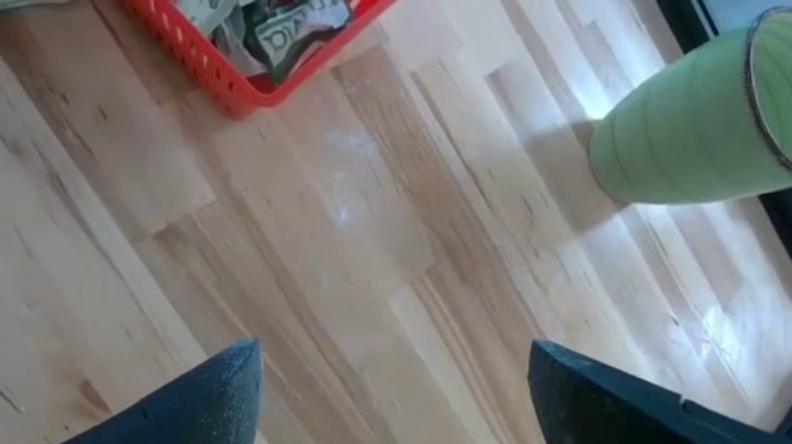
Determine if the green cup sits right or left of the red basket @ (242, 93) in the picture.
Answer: right
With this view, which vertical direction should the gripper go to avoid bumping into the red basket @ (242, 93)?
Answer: down
